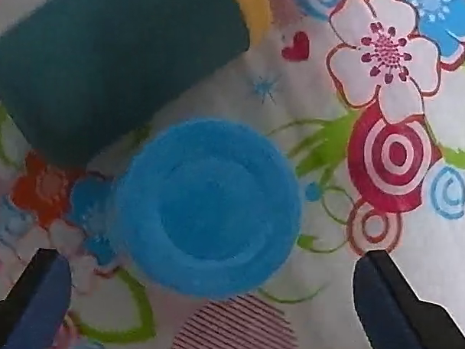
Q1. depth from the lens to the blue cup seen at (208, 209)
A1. 5.3 inches

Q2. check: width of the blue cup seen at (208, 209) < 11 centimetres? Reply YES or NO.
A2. YES

